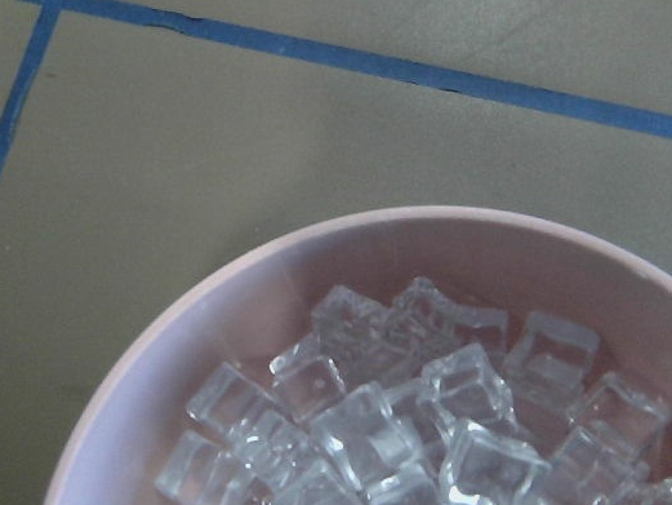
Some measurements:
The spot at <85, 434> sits 5.9 in from the camera.
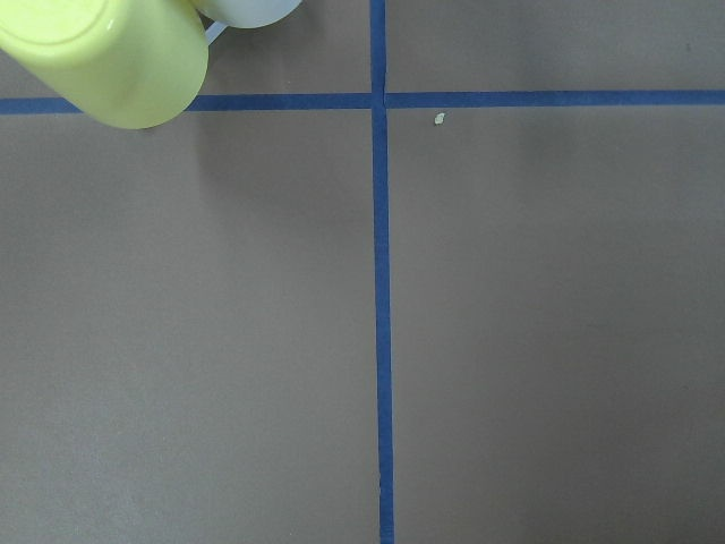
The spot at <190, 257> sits 13.6 in from the camera.
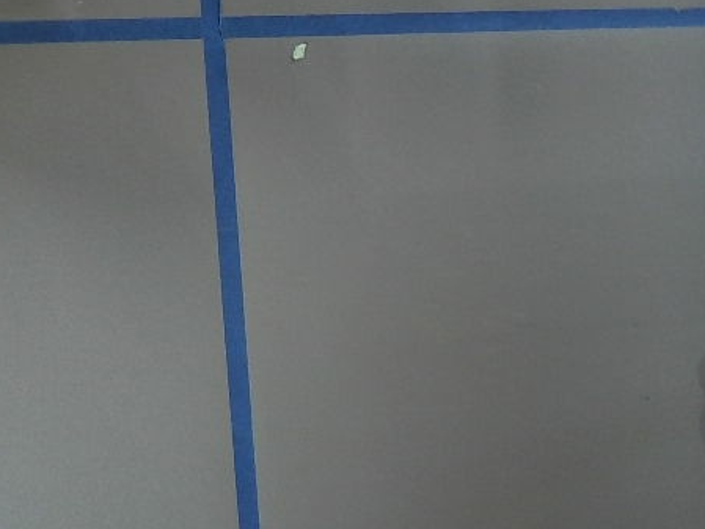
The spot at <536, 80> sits 14.1 in from the camera.
